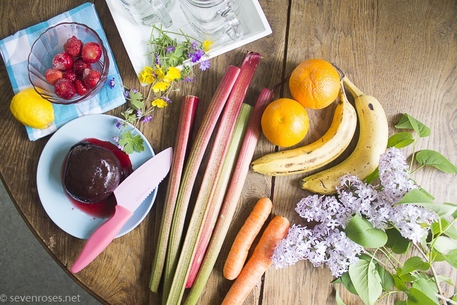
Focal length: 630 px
For a two-finger grasp, how wide is the glass bowl with strawberries at <68, 63>? No need to be exact. Reply in plain English.
I'd estimate 126 mm.
Looking at the banana at <362, 149>, how wide is it? No need to be exact. Reply in plain English.
Looks like 37 mm.
Test: the glass bowl at <56, 47> width greater than 50 mm? Yes or no?
yes
Give the true size of the carrot at <246, 238> along its longest axis. No need to be exact. Reply in plain English.
around 138 mm
